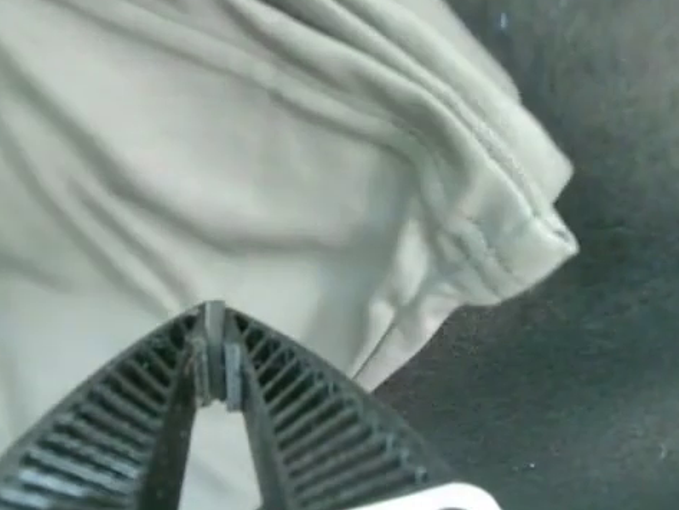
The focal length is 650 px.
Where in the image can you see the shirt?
(122, 141)

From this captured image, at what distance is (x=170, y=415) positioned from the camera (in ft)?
0.314

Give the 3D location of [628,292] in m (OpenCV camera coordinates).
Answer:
(0.083, 0.011, 0.194)

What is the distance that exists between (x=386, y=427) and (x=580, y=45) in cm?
12.2

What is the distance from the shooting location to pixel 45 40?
6.23 inches

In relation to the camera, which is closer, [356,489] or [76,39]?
[356,489]

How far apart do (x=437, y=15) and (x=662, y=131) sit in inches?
2.69

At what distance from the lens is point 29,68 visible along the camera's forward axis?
0.522 ft

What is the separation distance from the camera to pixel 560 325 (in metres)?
0.197

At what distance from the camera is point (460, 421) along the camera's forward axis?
0.205 m

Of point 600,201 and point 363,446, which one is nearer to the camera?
point 363,446

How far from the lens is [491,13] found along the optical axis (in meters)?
0.165

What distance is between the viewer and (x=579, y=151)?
0.179 metres

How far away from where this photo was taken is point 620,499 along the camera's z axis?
0.215 metres

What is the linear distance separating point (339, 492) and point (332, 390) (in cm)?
1.9

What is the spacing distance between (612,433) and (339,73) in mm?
139

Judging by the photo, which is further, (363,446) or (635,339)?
(635,339)

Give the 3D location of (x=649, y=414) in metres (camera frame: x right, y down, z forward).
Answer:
(0.095, 0.049, 0.207)
